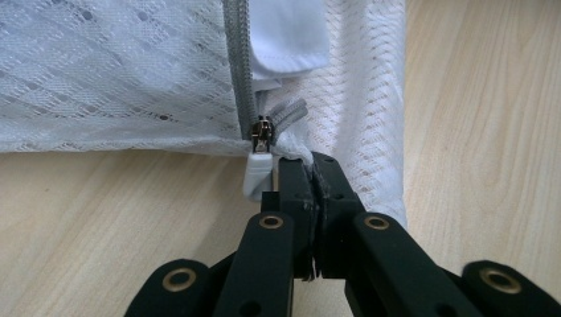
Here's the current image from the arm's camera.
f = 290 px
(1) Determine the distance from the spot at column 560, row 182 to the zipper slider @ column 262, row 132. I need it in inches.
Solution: 6.2
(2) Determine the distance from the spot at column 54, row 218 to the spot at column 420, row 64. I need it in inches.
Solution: 7.6
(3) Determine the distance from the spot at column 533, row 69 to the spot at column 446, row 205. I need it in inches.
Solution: 4.4
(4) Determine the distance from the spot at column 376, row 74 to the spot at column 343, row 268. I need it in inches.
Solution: 3.6
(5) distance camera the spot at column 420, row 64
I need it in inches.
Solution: 6.4
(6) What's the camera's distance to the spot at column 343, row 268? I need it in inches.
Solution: 3.0
